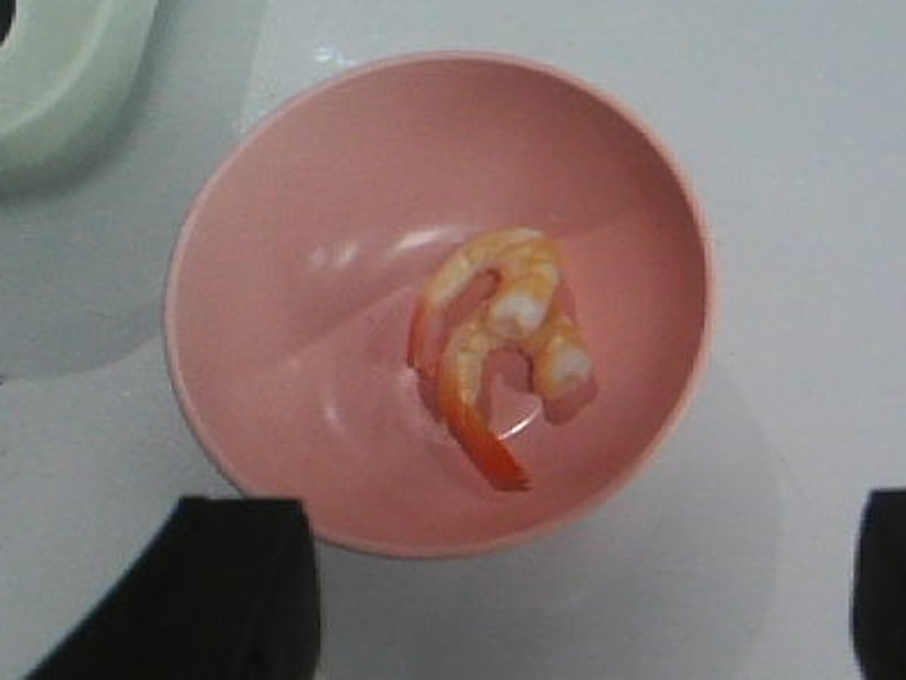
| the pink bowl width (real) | 0.13 meters |
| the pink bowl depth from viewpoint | 0.32 meters |
